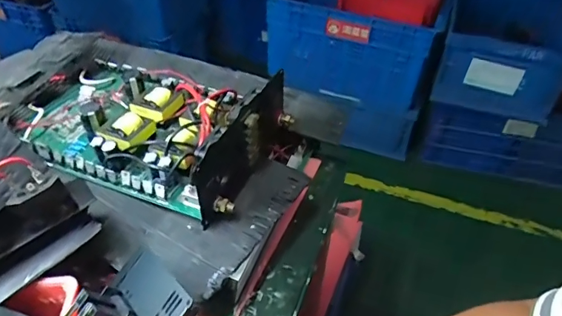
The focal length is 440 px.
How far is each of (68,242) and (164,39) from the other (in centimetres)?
182.5

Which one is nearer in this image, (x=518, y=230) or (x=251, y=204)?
(x=251, y=204)

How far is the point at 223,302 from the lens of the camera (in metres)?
0.41

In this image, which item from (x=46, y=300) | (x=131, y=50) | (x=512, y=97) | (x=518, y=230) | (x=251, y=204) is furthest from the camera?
(x=518, y=230)

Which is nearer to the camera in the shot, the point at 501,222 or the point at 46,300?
the point at 46,300

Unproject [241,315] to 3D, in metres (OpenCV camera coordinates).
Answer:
(-0.037, 0.147, 0.413)

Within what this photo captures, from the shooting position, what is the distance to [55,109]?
21.90 inches

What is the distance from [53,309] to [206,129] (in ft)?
0.69

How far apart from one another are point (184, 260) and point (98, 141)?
0.16m

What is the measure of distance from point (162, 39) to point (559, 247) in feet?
5.85

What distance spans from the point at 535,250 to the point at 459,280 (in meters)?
0.26

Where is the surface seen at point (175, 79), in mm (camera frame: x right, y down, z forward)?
(-136, -102, 574)

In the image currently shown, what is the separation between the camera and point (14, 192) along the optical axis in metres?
0.35

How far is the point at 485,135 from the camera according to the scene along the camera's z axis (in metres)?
1.51

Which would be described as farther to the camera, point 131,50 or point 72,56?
point 131,50

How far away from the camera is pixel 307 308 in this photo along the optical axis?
75.8cm

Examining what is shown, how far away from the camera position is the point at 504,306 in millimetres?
363

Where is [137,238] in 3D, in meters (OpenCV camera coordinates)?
(-0.131, 0.073, 0.405)

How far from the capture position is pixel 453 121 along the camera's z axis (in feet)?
4.88

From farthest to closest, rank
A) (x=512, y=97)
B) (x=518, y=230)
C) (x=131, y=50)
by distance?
(x=518, y=230) → (x=512, y=97) → (x=131, y=50)

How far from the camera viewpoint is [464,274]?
135.7cm

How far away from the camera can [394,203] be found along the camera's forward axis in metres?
1.58

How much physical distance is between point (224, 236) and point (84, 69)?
0.35 meters
